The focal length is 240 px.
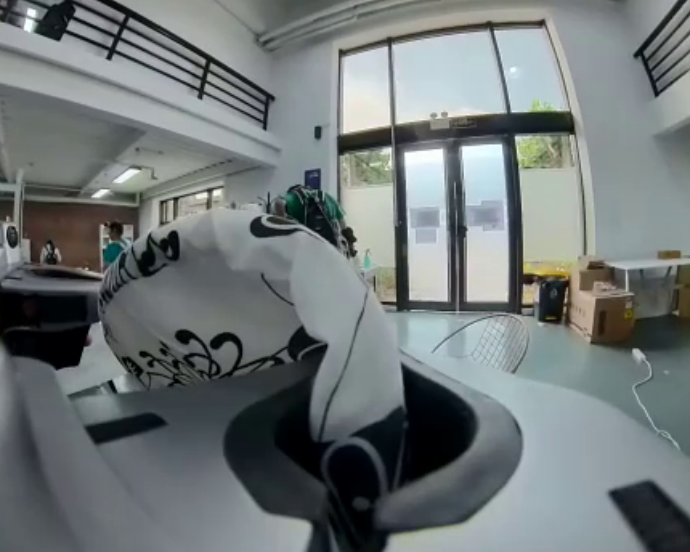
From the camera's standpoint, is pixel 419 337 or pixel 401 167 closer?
pixel 419 337

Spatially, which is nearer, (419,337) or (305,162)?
(419,337)

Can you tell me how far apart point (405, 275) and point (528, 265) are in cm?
169.1

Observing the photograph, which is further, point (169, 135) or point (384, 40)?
point (384, 40)

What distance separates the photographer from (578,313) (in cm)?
192.5

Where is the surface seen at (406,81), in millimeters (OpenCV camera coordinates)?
(864, -2939, 2858)

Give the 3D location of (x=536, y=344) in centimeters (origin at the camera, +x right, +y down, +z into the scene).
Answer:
(184.8, 75.9, 197.2)

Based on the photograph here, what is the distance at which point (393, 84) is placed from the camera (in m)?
2.945

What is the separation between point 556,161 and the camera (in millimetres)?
2199

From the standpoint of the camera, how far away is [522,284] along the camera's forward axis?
2.662 meters

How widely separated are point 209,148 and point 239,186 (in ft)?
4.062

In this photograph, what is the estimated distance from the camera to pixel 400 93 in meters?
2.941

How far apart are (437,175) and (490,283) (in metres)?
1.643

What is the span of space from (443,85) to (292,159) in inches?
102.06

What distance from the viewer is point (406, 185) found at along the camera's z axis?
3.159 m

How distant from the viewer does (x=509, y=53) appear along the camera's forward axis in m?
2.095

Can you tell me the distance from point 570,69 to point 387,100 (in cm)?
270.6

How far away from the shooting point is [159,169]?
4232 millimetres

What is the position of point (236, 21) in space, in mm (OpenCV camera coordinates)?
(-2028, -4035, 2599)

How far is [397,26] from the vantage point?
2.492 m

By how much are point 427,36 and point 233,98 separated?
10.688 ft
